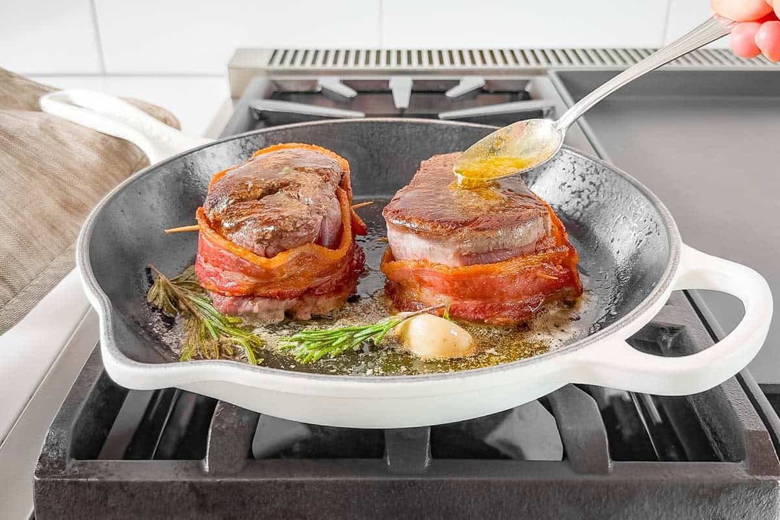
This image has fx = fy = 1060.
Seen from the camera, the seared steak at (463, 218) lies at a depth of eighteen inches.
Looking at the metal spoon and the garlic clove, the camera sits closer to the garlic clove.
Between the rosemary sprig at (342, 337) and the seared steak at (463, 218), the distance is three inches.
